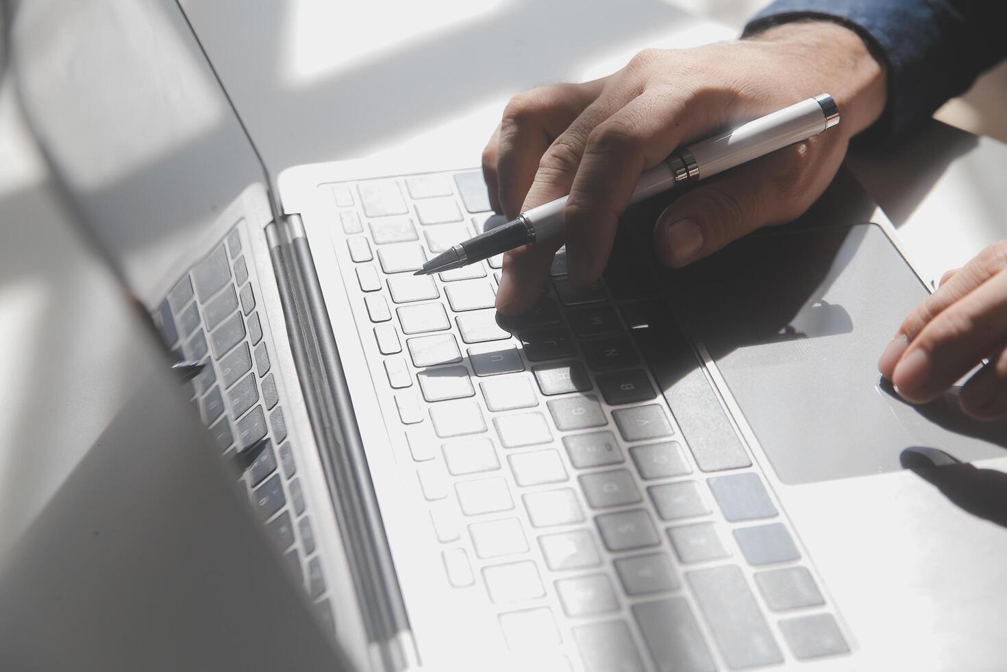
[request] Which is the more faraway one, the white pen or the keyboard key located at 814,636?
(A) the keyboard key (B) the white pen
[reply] B
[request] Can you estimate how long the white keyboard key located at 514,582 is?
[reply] 0.014 m
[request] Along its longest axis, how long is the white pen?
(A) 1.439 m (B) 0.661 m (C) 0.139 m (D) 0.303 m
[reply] C
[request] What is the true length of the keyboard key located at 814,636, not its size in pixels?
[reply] 0.017 m
